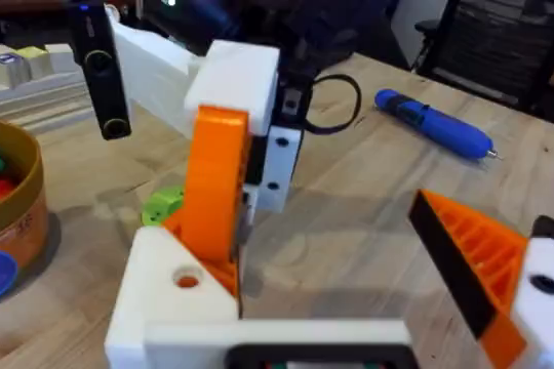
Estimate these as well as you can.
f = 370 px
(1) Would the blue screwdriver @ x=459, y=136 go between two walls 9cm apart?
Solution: yes
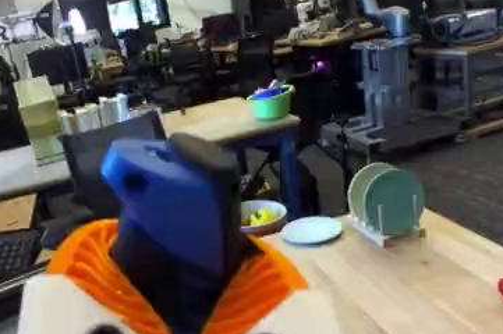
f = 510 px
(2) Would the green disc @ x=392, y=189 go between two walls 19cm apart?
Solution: yes
